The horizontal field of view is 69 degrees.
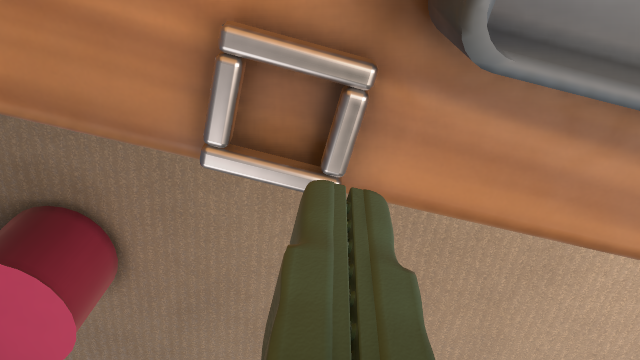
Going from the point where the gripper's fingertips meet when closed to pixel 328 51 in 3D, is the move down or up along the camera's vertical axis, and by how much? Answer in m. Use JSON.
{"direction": "up", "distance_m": 0.045}

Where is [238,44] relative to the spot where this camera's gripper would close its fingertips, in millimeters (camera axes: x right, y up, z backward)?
(-33, 47, -7)

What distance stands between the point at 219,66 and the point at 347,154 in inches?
2.14

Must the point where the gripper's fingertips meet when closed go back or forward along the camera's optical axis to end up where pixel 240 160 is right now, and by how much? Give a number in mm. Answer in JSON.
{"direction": "forward", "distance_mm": 27}

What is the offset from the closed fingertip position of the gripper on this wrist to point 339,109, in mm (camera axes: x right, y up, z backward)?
(1, 27, -17)

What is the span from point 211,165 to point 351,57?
0.213ft

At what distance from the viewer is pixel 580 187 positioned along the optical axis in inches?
7.46

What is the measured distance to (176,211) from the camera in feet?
3.93

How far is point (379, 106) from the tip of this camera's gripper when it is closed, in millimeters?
46

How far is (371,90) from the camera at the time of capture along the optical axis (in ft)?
0.57

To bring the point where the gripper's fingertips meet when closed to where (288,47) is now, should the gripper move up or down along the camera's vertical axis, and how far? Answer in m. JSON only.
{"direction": "up", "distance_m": 0.046}

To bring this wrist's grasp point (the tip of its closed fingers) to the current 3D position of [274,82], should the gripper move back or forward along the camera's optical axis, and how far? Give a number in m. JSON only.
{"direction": "forward", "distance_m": 0.028}

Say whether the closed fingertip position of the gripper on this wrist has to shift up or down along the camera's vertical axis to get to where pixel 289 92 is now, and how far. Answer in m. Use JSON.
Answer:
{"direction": "up", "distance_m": 0.035}

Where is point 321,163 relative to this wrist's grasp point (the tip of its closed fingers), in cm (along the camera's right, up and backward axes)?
(-0.5, 0.8, -2.9)

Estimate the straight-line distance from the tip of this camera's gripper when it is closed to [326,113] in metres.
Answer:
0.04

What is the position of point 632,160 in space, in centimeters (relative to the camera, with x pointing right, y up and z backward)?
(12.3, 0.8, -18.3)

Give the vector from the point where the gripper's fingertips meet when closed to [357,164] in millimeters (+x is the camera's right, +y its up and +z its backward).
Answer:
(9, 8, -42)

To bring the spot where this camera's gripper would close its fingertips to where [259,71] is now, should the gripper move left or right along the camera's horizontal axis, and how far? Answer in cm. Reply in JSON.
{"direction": "left", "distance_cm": 2.8}

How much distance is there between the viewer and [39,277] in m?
1.00

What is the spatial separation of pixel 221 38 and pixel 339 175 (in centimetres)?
6.4
